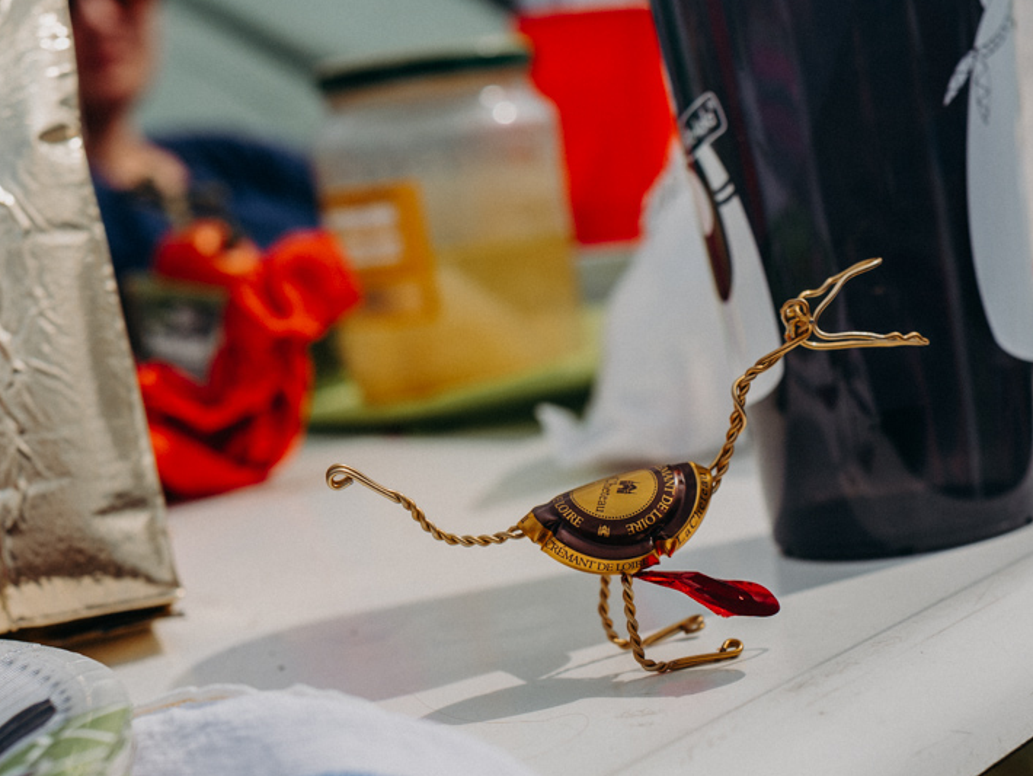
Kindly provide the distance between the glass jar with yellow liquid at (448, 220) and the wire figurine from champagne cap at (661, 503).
31.9 centimeters
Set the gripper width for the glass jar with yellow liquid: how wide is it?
8.5 centimeters
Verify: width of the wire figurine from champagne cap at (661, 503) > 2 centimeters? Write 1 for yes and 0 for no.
1
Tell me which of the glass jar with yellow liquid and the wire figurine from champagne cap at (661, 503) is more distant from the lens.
The glass jar with yellow liquid
